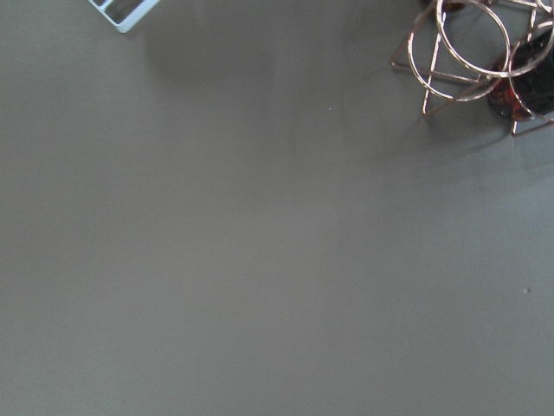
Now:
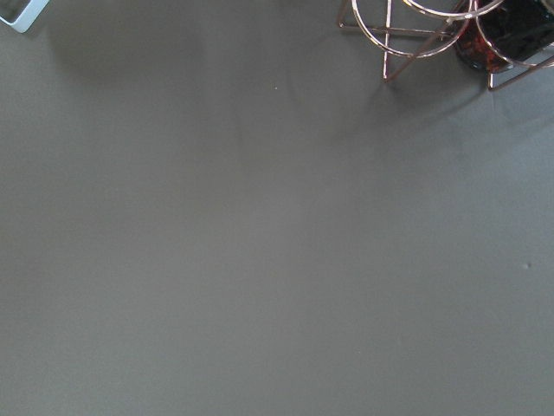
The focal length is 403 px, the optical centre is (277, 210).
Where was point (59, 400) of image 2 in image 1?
[138, 324]
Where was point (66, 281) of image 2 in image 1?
[168, 233]
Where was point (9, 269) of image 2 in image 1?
[127, 214]
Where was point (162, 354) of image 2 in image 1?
[226, 307]
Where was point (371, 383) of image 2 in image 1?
[383, 371]
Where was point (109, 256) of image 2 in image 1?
[205, 223]
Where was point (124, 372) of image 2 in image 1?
[194, 314]
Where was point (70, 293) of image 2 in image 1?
[169, 243]
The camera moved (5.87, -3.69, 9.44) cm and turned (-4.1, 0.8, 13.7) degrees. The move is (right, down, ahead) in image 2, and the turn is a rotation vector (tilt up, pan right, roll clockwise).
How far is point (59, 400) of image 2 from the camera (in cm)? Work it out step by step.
In image 1: (138, 324)
Lens distortion: small
Corrected for the turn = (138, 324) rotated by (4.1, -0.8, -13.7) degrees = (162, 324)
Disparity in x = 162 - 59 = 103 px
Pixels from centre = 162 - 277 = -115 px
Depth = (focal length * move right - pixels from centre * move ahead) / disparity = (403 * 5.87 - (-115) * 9.44) / 103 = (2365.61 - (-1085.6)) / 103 = 3451.21 / 103 = 33.5 cm
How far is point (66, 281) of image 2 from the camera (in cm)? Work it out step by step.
In image 1: (168, 233)
Lens distortion: small
Corrected for the turn = (168, 233) rotated by (4.1, -0.8, -13.7) degrees = (168, 230)
Disparity in x = 168 - 66 = 102 px
Pixels from centre = 168 - 277 = -109 px
Depth = (focal length * move right - pixels from centre * move ahead) / disparity = (403 * 5.87 - (-109) * 9.44) / 102 = (2365.61 - (-1028.96)) / 102 = 3394.57 / 102 = 33.3 cm
